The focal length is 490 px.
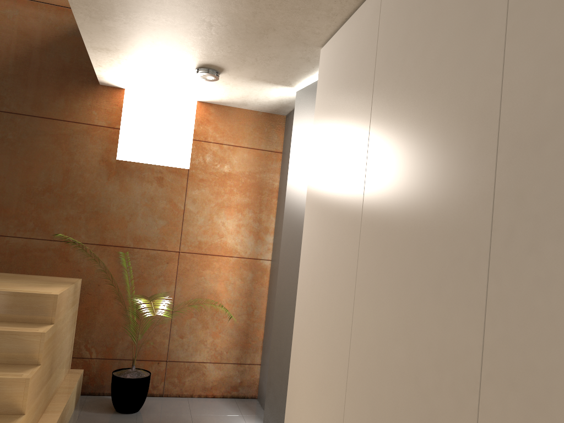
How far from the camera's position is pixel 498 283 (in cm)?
117

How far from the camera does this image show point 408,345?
1530 mm

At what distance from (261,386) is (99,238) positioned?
6.01ft

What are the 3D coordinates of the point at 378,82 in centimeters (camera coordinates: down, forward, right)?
(-52, 198, 39)

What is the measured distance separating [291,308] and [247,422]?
1094 millimetres

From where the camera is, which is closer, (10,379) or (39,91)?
(10,379)

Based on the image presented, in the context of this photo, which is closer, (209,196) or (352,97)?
(352,97)

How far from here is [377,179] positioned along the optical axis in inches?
74.4

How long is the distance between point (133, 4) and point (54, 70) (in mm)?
1785

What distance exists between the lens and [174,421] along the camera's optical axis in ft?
11.8

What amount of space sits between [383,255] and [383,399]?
19.3 inches

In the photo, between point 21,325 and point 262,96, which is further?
point 262,96

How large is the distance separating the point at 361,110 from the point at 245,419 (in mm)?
2690

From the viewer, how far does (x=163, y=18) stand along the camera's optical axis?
2.66 meters

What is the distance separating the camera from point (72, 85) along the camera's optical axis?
3985mm

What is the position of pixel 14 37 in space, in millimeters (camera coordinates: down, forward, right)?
(-1384, 3890, -2134)

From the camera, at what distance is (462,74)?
141 centimetres

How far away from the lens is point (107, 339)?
398cm

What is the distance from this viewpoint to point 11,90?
3.87m

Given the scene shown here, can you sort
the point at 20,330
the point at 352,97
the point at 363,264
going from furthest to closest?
the point at 20,330 → the point at 352,97 → the point at 363,264

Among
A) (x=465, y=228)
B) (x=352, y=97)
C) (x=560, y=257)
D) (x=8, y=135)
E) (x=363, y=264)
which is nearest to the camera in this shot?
(x=560, y=257)

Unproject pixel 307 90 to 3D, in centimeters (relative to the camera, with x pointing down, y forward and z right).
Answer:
(-85, 344, 18)

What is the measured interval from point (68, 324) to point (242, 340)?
1437 millimetres
